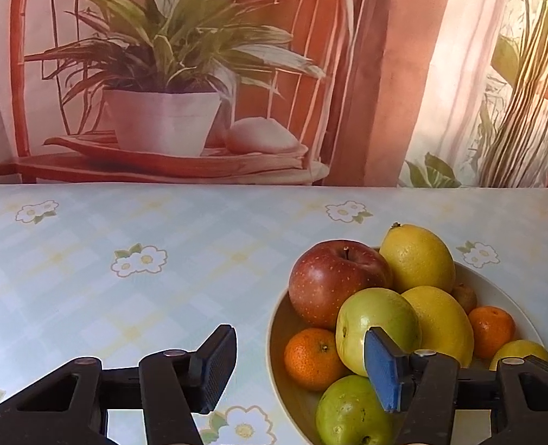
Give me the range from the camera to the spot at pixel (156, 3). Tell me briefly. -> 14.2 inches.
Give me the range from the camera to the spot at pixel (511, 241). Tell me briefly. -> 14.4 inches.
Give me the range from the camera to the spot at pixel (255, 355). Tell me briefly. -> 9.6 inches.
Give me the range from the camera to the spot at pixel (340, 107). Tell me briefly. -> 18.1 inches.
